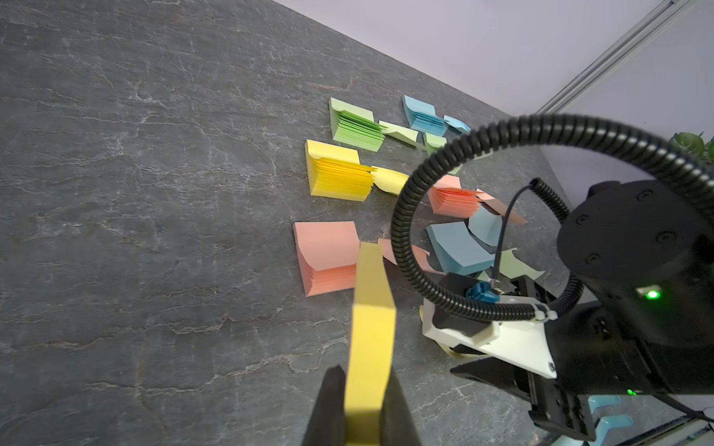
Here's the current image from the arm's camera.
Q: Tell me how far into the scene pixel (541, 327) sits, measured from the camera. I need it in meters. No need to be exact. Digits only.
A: 0.19
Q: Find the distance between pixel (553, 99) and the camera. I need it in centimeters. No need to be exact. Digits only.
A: 82
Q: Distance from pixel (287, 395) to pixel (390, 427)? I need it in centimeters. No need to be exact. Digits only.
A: 20
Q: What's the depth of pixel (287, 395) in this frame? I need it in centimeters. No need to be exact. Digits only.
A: 23
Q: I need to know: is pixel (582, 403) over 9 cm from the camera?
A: Yes.
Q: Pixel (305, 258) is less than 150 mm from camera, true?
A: No.
